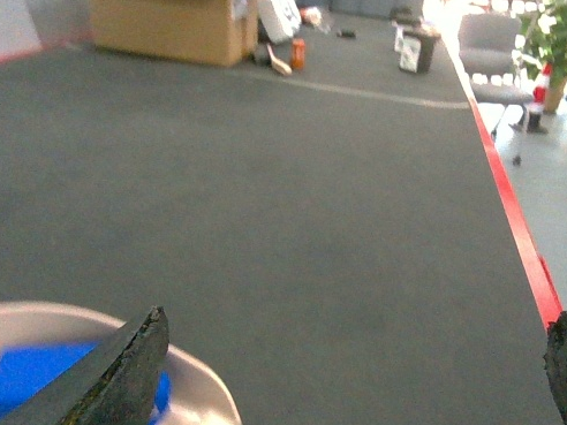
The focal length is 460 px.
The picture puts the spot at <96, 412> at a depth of 7 cm.
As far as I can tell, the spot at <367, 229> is 69 cm from the camera.
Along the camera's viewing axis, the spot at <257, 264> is 59 cm out.
